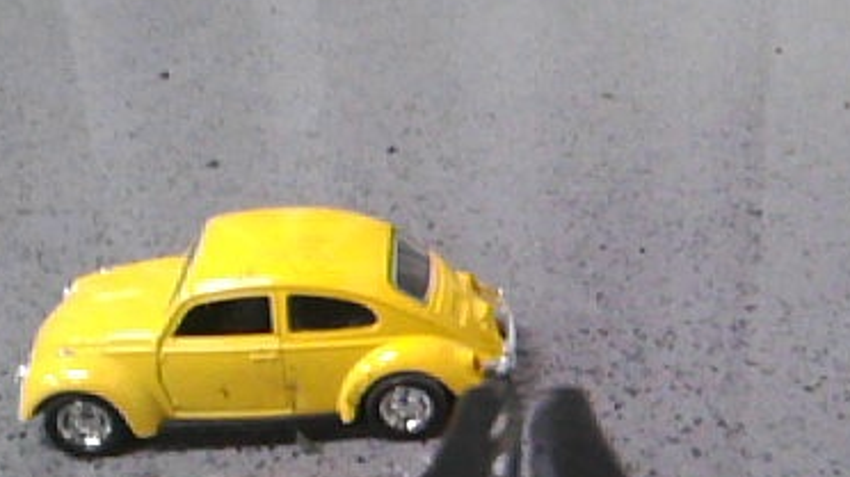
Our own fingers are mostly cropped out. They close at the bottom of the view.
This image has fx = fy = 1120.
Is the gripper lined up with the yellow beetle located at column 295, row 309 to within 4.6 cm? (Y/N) N.
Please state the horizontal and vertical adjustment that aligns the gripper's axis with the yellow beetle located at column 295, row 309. 4.8 cm to the left and 4.3 cm down.
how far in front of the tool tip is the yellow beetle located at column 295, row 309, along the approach Approximately 11.5 cm.
